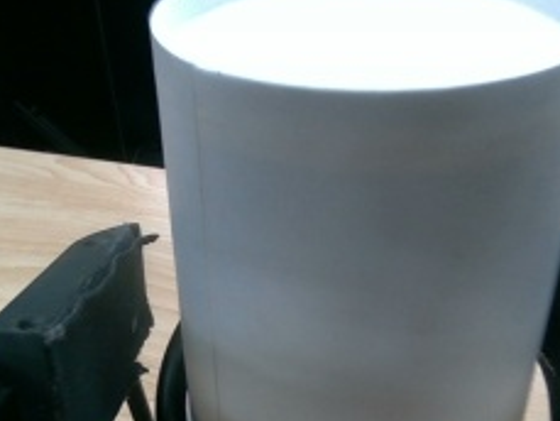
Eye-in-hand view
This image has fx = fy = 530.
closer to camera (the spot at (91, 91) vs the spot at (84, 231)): the spot at (84, 231)
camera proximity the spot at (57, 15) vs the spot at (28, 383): the spot at (28, 383)
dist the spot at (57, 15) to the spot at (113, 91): 0.20 m
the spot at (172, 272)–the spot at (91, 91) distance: 1.13 m
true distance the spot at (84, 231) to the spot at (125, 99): 1.07 m
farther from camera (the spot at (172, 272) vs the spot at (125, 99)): the spot at (125, 99)
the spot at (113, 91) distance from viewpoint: 1.31 m
